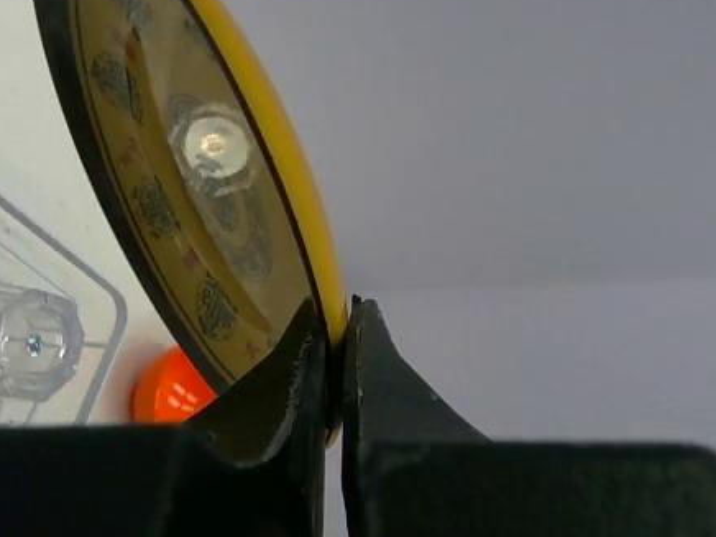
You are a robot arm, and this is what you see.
Relative to the camera, is the spot at x=378, y=155 nearer than the spot at x=22, y=169? True or false? -> False.
Depth difference? the spot at x=690, y=238 vs. the spot at x=245, y=284. I need it in m. No need to be exact. -> 0.50 metres.
From this vantage point, how far off is the spot at x=637, y=284? I need it in m. No need to be exact. -> 0.78 metres.
What depth would a depth sensor at the camera report for the spot at x=396, y=181? I need it in m. No need to be exact. -> 0.72 metres.
Give me the depth of the spot at x=554, y=481. I need it in m. No need to be exact. -> 0.04 metres.
